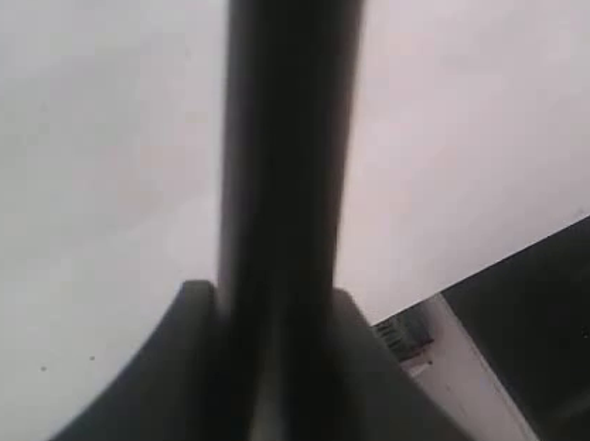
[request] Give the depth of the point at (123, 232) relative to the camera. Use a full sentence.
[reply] From the lens, the point at (123, 232) is about 21.6 cm away.
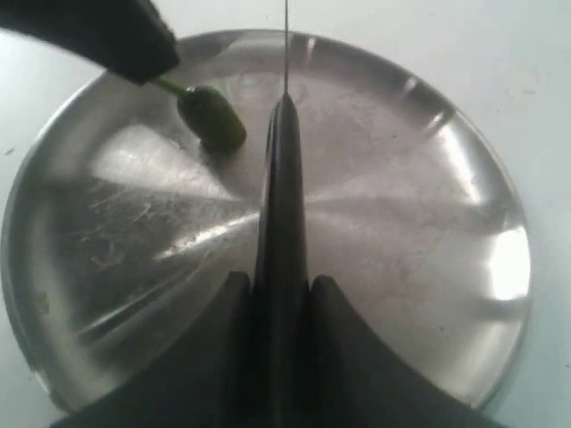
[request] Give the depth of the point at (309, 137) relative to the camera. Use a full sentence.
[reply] From the lens, the point at (309, 137) is about 26.5 cm away.
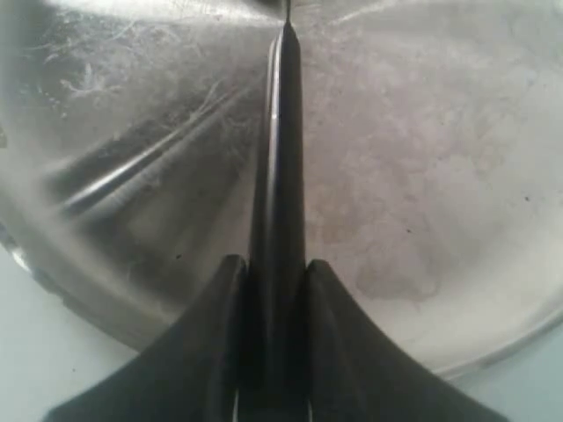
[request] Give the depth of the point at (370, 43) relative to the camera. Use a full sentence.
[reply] From the lens, the point at (370, 43) is about 16.9 cm away.
